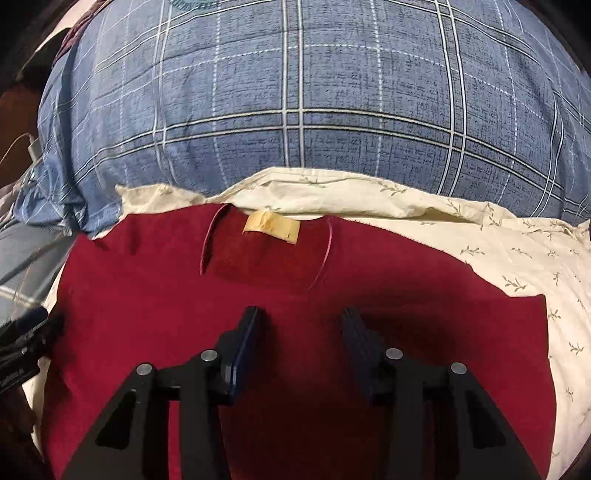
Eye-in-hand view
- How far away does the spot at pixel (232,380) sit from the point where this was shot?
- 7.1 cm.
- How far away does the spot at pixel (478,151) sit from the point where this was shot?
- 15.3 cm.
- How far away does the spot at pixel (283,396) sit from the point where this was shot?
- 9.9 cm.
- How far away does the spot at pixel (352,143) sit from the point where this was shot?
- 18.2 cm.
- How far away does the spot at pixel (293,276) sit from the point where this was shot?
- 15.0 cm.
- How far away does the spot at pixel (146,369) sit from the point where this was shot?
- 6.5 cm.
